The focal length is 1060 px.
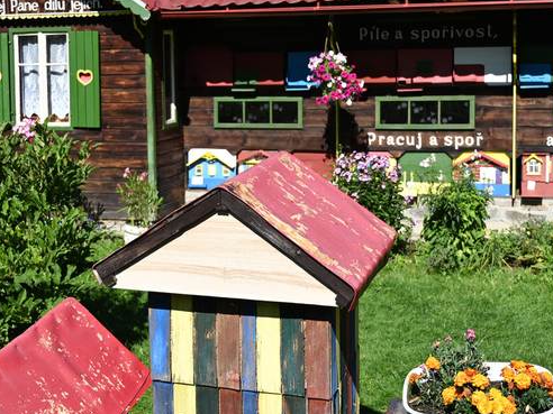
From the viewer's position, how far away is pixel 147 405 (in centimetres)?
810

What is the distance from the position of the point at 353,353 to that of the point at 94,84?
380 inches

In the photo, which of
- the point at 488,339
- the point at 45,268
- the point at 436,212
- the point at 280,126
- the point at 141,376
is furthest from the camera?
the point at 280,126

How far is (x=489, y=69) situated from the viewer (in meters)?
13.5

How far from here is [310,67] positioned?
13.6 m

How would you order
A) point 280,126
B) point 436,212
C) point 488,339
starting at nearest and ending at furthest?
point 488,339, point 436,212, point 280,126

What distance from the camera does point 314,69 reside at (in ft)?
44.1

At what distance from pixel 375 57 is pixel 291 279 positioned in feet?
31.7

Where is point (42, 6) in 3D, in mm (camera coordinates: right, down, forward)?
(-3150, -2706, 14343)

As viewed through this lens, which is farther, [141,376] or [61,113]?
[61,113]

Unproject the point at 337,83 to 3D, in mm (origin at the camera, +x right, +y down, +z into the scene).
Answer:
(773, -1559, 13410)

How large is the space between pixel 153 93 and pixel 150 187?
1.27 m

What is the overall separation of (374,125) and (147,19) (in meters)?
3.24

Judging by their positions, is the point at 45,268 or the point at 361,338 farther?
the point at 361,338

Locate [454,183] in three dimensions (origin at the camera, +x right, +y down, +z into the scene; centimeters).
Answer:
(208, -28, 1239)

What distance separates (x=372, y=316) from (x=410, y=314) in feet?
1.20

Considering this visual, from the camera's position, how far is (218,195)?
4.70 m

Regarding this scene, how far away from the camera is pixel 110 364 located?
18.8 ft

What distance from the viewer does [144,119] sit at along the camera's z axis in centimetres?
1409

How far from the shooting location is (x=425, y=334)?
9410mm

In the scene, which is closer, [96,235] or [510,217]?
[96,235]

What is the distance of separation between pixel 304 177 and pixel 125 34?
8.98 m

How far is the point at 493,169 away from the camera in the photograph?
44.4 ft
